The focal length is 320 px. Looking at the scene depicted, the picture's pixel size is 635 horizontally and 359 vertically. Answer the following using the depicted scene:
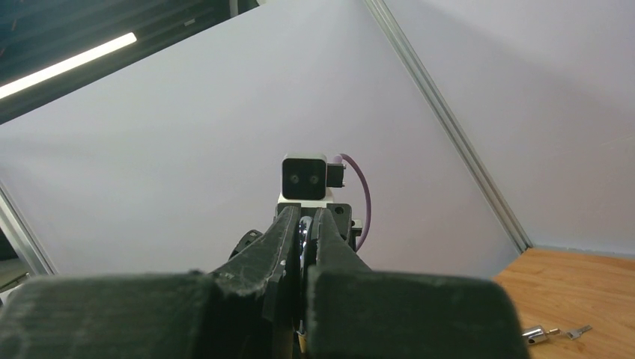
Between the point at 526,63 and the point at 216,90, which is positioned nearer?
the point at 526,63

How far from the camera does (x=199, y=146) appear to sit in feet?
2.511

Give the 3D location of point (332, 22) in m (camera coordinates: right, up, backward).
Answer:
(0.049, 0.423, -0.873)

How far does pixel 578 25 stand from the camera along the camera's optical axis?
543 mm

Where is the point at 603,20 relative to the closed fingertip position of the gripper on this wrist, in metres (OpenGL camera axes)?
(0.470, 0.270, -0.362)

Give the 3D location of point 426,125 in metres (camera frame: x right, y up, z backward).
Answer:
(0.317, 0.148, -0.906)

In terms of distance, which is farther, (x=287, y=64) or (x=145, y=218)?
(x=287, y=64)

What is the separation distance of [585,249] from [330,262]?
0.903 m

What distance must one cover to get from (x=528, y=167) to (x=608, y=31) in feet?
1.095

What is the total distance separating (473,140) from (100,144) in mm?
934

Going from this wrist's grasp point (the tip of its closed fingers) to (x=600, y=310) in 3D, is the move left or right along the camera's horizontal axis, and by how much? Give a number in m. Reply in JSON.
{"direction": "right", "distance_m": 0.494}

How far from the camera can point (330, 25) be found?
2.859 feet

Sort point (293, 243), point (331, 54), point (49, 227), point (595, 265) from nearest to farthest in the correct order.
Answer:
point (293, 243) → point (595, 265) → point (49, 227) → point (331, 54)

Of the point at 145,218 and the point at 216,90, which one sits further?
the point at 216,90

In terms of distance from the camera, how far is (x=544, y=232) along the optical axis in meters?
0.817

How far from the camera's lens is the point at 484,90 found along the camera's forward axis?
30.22 inches

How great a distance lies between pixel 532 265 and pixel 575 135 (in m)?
0.314

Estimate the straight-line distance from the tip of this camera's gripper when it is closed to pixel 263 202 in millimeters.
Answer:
643

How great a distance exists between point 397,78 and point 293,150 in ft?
1.198

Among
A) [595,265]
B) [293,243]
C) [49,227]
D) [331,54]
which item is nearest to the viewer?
[293,243]

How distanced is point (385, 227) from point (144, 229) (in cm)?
58.3

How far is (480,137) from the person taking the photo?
851mm

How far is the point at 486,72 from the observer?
0.737 meters

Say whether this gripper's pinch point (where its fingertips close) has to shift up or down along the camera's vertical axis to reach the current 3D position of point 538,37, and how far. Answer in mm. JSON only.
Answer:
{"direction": "up", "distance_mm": 285}

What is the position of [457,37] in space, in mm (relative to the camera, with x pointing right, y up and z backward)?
(340, 334, -755)

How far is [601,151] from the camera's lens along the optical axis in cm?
60.5

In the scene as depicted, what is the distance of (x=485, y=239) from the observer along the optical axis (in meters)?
0.902
